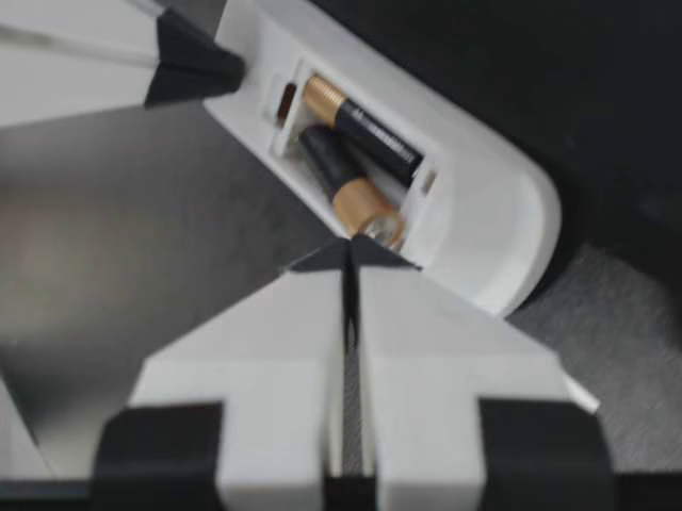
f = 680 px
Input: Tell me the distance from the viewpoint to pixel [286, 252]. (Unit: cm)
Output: 25.4
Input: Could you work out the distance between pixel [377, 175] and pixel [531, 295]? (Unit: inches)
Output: 2.1
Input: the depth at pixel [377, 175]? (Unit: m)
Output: 0.186
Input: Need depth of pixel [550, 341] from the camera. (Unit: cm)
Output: 17.7
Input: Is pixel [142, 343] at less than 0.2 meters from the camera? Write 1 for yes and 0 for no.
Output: 0
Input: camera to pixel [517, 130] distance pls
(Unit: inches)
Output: 7.0
